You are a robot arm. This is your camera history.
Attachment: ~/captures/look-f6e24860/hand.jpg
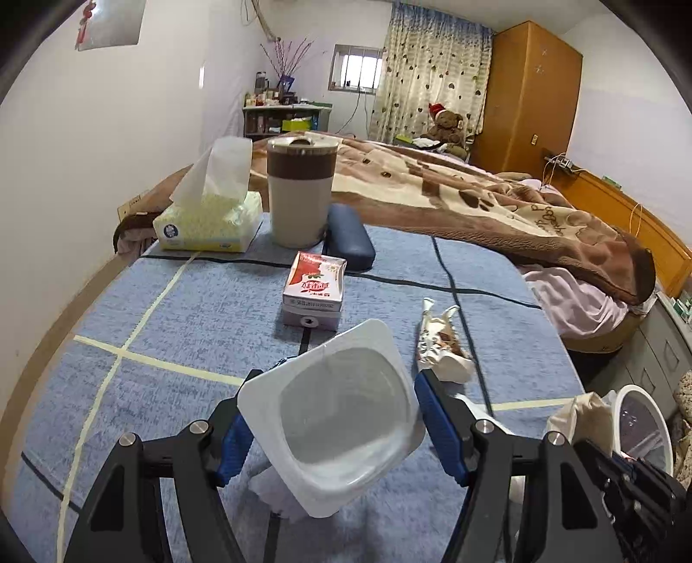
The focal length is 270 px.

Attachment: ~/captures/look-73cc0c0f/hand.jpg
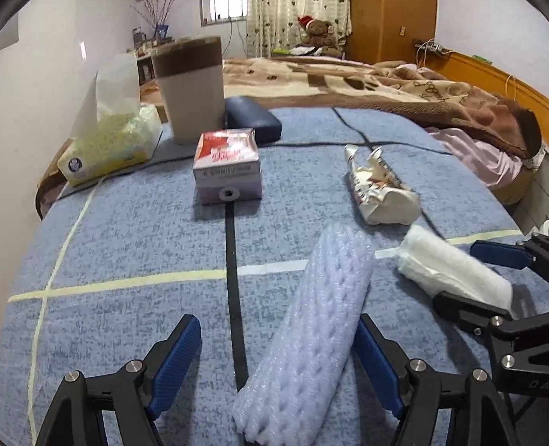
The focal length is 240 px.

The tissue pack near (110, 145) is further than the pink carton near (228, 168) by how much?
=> 54 mm
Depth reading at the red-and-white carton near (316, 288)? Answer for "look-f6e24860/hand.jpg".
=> 227 mm
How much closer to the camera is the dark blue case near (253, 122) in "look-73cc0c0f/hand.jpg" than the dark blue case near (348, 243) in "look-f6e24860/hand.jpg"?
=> 56 mm
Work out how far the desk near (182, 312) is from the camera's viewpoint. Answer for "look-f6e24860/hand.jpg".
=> 228 mm
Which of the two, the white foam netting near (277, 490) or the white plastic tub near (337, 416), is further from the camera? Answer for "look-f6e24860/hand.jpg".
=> the white foam netting
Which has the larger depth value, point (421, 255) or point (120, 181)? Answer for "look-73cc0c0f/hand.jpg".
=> point (120, 181)
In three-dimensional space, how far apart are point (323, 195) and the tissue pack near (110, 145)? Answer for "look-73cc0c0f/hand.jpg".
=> 245 mm
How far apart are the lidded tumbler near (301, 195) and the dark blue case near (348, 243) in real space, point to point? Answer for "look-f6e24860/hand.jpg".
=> 81 mm
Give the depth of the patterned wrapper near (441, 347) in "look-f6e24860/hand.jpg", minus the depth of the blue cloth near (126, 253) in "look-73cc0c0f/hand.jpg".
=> 54 mm
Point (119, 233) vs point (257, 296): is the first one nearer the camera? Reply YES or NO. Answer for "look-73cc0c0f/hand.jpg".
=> NO
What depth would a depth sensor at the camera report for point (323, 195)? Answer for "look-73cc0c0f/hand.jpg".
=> 190 mm
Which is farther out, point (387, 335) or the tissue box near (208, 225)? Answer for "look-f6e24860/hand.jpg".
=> the tissue box near (208, 225)
